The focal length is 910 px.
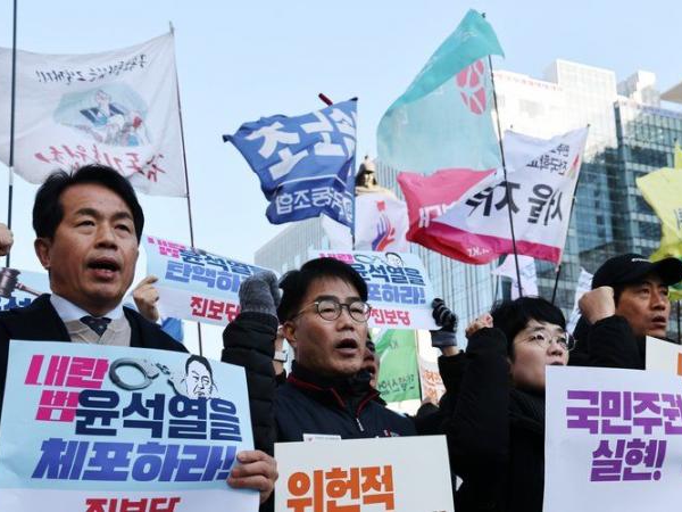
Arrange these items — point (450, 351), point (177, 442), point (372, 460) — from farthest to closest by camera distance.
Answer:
point (450, 351) > point (372, 460) > point (177, 442)

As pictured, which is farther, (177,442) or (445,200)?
(445,200)

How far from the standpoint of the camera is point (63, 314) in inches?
100

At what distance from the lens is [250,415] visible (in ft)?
8.24

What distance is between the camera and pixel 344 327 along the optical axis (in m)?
3.25

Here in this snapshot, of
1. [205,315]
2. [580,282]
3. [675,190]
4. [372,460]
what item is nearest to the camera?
[372,460]

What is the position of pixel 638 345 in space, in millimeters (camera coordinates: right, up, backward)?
(1281, -385, -3928)

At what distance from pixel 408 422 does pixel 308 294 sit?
1.97 feet

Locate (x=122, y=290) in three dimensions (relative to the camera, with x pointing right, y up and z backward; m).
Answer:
(-0.61, -0.10, -2.57)

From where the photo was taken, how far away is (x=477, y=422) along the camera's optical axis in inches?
125

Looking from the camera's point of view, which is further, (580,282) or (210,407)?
(580,282)

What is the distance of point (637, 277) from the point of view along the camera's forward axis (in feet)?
13.8

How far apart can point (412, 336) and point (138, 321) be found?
9256mm

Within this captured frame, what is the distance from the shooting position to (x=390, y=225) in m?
11.1

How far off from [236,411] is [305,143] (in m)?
6.47

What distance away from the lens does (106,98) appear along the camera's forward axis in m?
8.74

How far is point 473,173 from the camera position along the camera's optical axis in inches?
355

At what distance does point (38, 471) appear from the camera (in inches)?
83.9

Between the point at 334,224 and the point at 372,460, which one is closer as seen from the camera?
the point at 372,460

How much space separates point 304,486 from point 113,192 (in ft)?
3.43

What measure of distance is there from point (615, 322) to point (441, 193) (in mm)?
5409

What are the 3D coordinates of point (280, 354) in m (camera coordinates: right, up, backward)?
(-0.32, -0.52, -4.84)

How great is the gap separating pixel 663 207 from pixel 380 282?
5139mm
